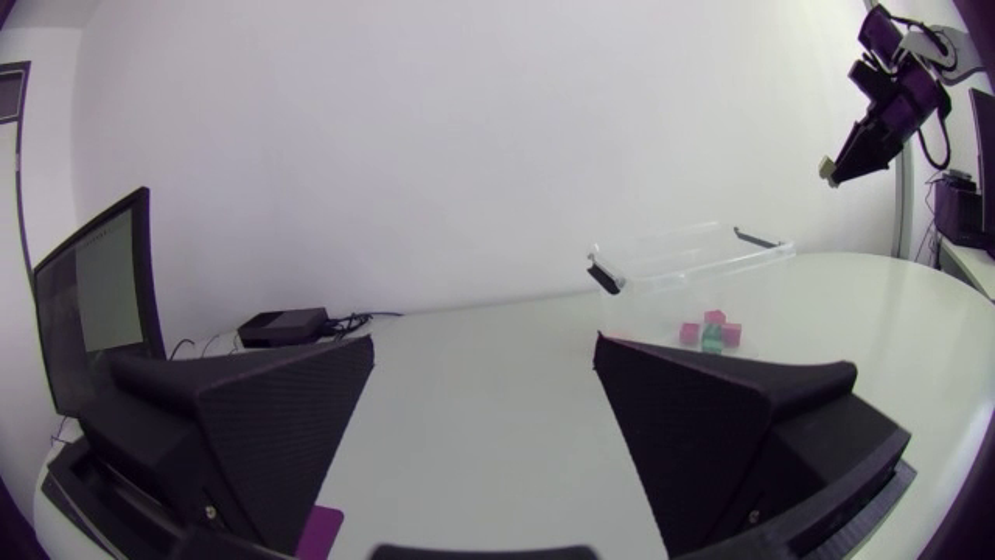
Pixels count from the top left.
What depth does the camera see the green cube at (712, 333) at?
around 0.385 m
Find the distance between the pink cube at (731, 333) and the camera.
around 0.389 m
